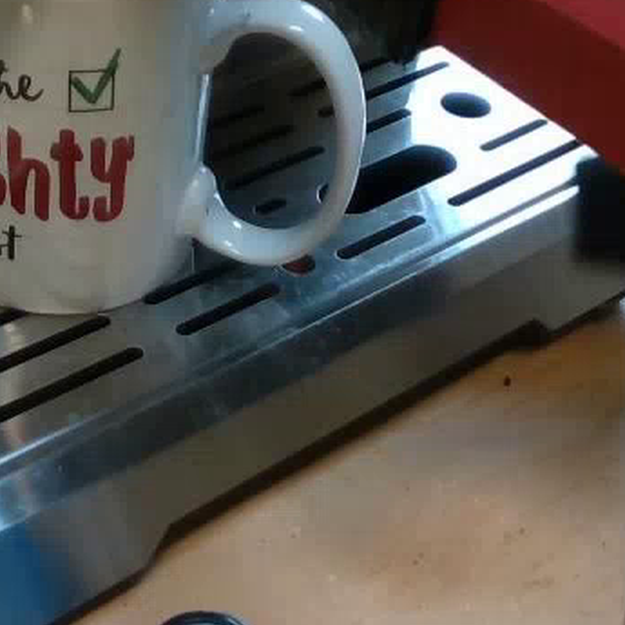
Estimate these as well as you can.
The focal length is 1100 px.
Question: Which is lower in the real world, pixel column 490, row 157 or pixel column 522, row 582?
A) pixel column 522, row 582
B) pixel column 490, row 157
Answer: A)

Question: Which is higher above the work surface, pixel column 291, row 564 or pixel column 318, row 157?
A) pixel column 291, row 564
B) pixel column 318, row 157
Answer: B)

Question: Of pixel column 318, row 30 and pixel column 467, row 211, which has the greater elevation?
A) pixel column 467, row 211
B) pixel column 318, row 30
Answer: B)

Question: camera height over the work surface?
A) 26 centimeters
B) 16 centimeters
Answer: A)

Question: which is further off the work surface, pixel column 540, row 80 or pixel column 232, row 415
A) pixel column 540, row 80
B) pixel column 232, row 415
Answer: A)

